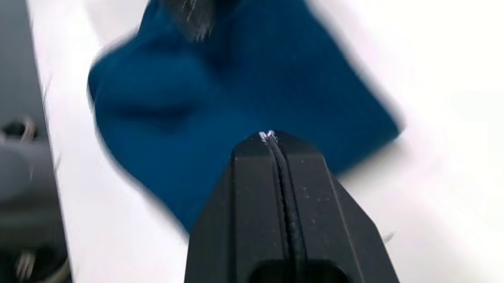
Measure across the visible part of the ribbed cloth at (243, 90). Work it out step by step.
Physical span ~ 9.4 cm
Edges: (130, 173), (325, 31)
Span in the image = sqrt((325 - 130)**2 + (173 - 31)**2) = 241 px
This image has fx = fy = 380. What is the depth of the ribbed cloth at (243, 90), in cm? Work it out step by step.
Distance = focal length * physical span / span in the image = 380 * 9.4 / 241 = 14.8 cm
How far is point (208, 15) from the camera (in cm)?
13.3
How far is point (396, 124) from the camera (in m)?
0.138
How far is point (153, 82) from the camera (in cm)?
14.9
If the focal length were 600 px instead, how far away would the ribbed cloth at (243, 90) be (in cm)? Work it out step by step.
Distance = focal length * physical span / span in the image = 600 * 9.4 / 241 = 23.4 cm
